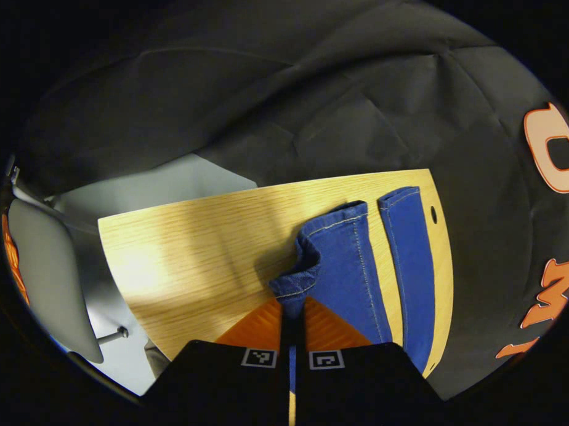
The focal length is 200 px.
The range from the camera to the spot at pixel x=192, y=295 is 12 cm.
Taking depth into account, the spot at pixel x=192, y=295 and the wooden table at x=191, y=260 are 3 cm apart.
The camera sees the wooden table at x=191, y=260 at a depth of 13 cm.
The camera is separated from the spot at pixel x=217, y=170 by 103 cm.
Between the spot at pixel x=426, y=216 and the spot at pixel x=302, y=172, the object deeper in the scene is the spot at pixel x=302, y=172.
The camera is separated from the spot at pixel x=203, y=152 by 94 cm.
In the comparison between the spot at pixel x=419, y=289 and the spot at pixel x=274, y=312, the closer to the camera is the spot at pixel x=274, y=312.
The spot at pixel x=302, y=172 and the spot at pixel x=274, y=312 are 85 cm apart.
